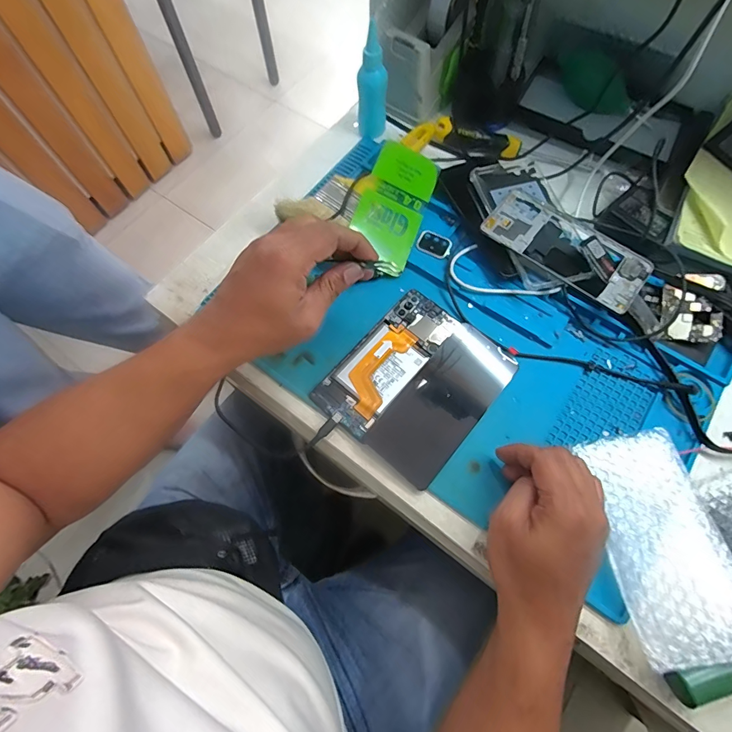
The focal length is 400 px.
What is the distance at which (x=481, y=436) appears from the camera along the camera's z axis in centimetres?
37.2

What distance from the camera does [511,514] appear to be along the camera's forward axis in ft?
0.969

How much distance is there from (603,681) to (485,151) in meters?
1.080

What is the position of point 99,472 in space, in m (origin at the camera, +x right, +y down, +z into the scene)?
(-0.222, 0.089, 0.337)

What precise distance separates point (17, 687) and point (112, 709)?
0.046 metres

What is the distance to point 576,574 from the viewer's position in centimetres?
27.5

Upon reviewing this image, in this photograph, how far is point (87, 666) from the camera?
0.226 m

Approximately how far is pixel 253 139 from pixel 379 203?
131.1cm

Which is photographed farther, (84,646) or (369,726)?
(369,726)

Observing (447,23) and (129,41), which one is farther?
(129,41)

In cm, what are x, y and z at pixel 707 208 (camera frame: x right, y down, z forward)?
(33.4, -15.5, 39.5)

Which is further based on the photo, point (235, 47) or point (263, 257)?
point (235, 47)

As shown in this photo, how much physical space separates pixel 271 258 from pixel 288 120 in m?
1.437

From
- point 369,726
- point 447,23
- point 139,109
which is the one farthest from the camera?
point 139,109

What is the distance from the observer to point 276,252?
29.6cm

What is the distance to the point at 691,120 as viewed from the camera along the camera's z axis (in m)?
0.487

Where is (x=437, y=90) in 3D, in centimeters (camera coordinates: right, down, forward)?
(8.9, -34.2, 50.2)

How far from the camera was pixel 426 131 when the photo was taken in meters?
0.481

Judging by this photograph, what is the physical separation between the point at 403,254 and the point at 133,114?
132.0 cm

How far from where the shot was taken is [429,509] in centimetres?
35.6

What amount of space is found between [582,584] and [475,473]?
0.367 ft

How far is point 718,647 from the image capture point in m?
0.286

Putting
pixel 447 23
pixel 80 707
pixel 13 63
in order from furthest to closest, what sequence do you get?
pixel 13 63
pixel 447 23
pixel 80 707
